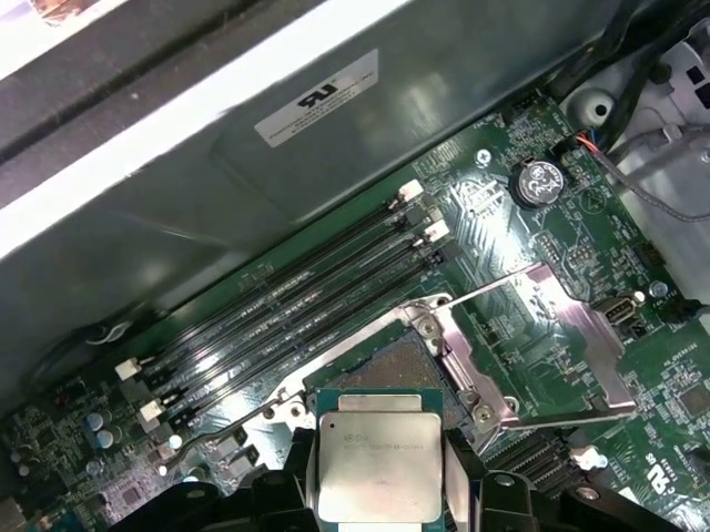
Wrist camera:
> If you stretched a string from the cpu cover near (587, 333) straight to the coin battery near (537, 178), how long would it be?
Roughly 0.080 m
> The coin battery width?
Roughly 0.024 m
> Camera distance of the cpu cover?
Roughly 0.147 m
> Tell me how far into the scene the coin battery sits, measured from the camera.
Roughly 0.197 m
